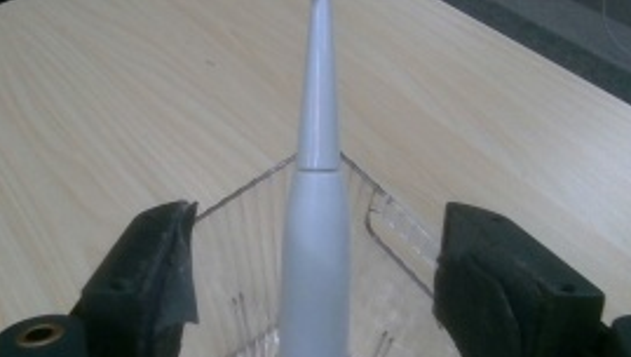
When the point at column 498, row 3 and the point at column 538, row 212 are compared by camera distance, the farther is the point at column 498, row 3.
The point at column 383, row 66 is at a depth of 0.393 m.
The camera is separated from the point at column 50, row 224 by 0.288 m.
Between the point at column 59, row 219 and the point at column 263, row 85, the object deeper in the scene is the point at column 263, row 85.
